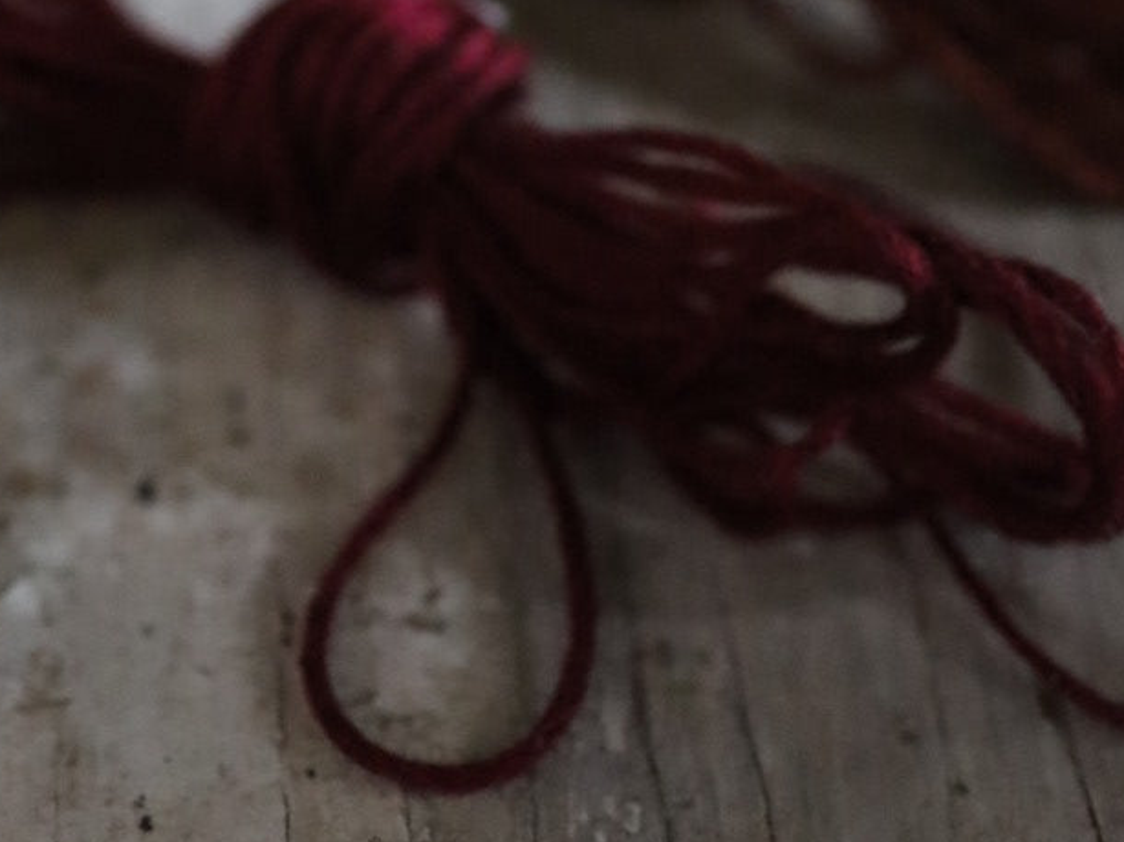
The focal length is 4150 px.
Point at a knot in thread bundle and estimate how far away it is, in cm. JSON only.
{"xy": [350, 118], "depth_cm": 20.3}
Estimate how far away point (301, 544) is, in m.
0.200
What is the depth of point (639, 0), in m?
0.231
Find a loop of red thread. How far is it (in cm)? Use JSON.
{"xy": [367, 546], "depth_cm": 19.8}
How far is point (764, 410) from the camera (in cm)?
19.6
